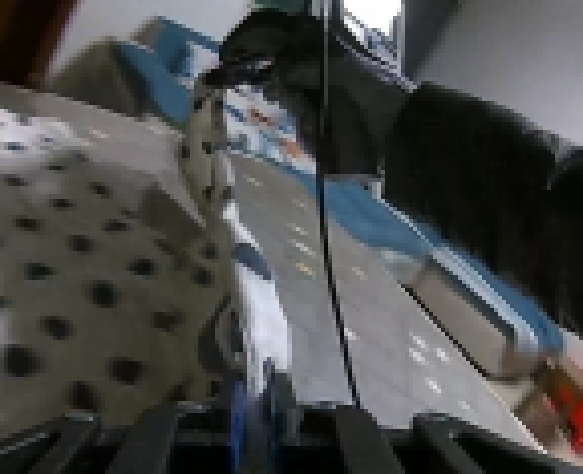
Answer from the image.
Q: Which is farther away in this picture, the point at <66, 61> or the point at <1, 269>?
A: the point at <66, 61>
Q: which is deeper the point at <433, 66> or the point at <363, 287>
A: the point at <433, 66>
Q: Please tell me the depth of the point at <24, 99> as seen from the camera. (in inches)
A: around 21.6 inches
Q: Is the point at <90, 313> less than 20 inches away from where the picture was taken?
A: yes
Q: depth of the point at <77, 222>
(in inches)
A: around 15.4 inches
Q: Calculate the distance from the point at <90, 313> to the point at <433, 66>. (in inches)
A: around 162.8 inches
